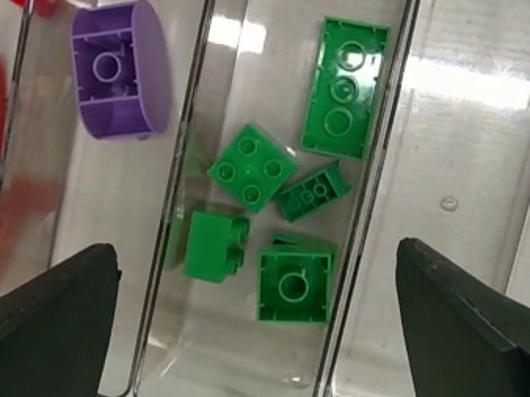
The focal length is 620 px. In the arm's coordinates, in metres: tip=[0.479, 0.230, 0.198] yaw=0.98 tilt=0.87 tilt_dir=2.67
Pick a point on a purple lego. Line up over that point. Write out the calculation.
Purple lego: pixel (119, 44)
Going straight down, the gripper lands at: (314, 209)
Offset right in the picture ≈ -0.086 m
Offset up in the picture ≈ 0.077 m
Picture right, in the arm's axes = (cos(yaw), sin(yaw)) = (cos(0.98), sin(0.98)) = (0.557, 0.830)
Picture up, in the arm's axes = (-sin(yaw), cos(yaw)) = (-0.830, 0.557)
Move = offset right × picture right + offset up × picture up = -0.086 × (0.557, 0.830) + 0.077 × (-0.830, 0.557) = (-0.112, -0.028) m
New position = tip + move = (0.479, 0.230) + (-0.112, -0.028) = (0.367, 0.202) m
Length of the move = √((-0.112)² + (-0.028)²) = 0.115 m
Lined up before moving (within 0.02 m)? 0.115 ≥ 0.02, so no
